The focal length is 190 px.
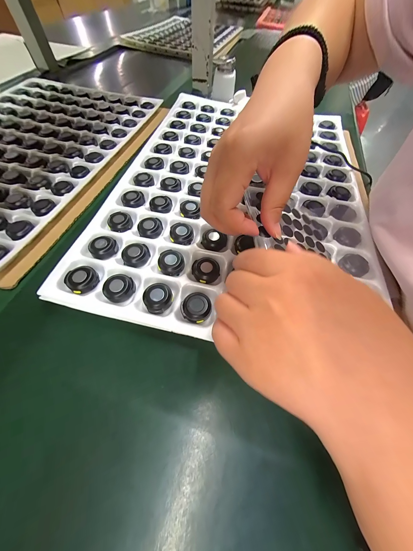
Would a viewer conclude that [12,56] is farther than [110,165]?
Yes

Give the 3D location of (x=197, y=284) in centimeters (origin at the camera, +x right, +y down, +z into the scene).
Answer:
(-0.9, 1.0, 21.0)

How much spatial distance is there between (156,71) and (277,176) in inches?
32.93

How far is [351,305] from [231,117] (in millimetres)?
471

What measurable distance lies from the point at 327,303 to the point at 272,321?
0.028 m

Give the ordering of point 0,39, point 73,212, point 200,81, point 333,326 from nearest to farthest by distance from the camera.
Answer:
point 333,326
point 73,212
point 200,81
point 0,39

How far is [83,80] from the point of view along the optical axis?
0.599 meters

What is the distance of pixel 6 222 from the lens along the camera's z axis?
0.860 feet

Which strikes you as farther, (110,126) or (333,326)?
(110,126)

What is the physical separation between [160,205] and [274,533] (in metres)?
0.456

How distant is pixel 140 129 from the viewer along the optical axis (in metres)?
0.395

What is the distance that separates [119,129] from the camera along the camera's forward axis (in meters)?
0.391

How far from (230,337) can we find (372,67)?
1.152 feet

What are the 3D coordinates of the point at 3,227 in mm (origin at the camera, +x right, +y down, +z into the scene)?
(-265, -63, 255)

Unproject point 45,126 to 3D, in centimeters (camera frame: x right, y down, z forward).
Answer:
(-31.8, -29.3, 38.3)

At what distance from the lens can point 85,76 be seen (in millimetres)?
597

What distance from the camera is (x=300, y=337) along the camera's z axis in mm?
97

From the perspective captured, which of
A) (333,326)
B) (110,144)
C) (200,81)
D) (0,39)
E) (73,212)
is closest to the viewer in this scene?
(333,326)

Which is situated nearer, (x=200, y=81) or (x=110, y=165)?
(x=110, y=165)

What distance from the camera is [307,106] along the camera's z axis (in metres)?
0.140

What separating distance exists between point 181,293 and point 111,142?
0.344 meters

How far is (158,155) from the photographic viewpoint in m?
0.324

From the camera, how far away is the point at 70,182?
12.02 inches
